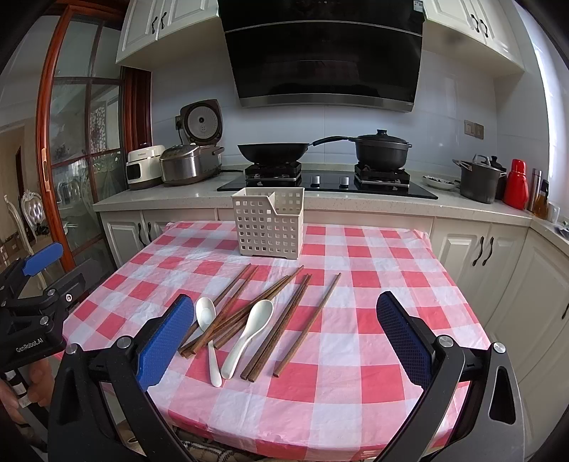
Which would the camera see as farther away: the white spoon @ (261, 311) or the rice cooker @ (143, 162)?
Answer:
rice cooker
How long do you think the black wok @ (265, 153) is? (in mm) Just the number.
Answer:
250
Measure the straight-line distance from the black wok @ (265, 153) to the rice cooker @ (143, 162). (in mm) Just the number.
Answer:
678
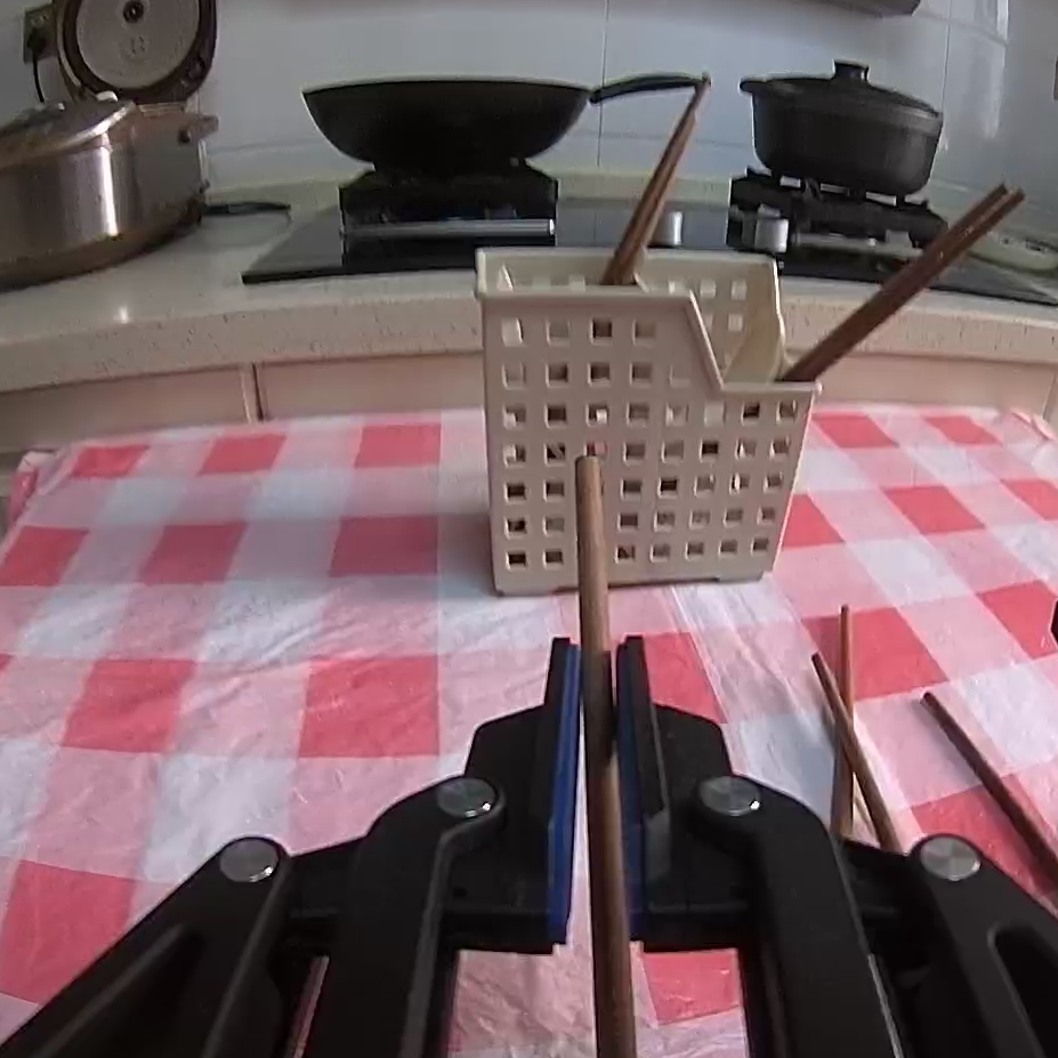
Which would the camera see as farther away: the black pot @ (845, 131) or the white perforated basket?
Answer:
black pot
Measure the straight-line distance from the black pot @ (845, 131) to the brown chopstick @ (998, 203). (in mm) Just the number.
Answer:
523
